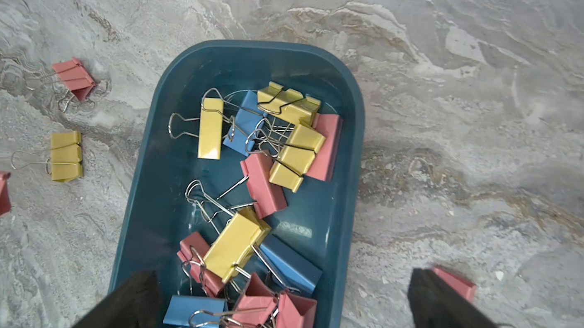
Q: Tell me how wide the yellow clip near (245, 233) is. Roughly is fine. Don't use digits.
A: thirty millimetres
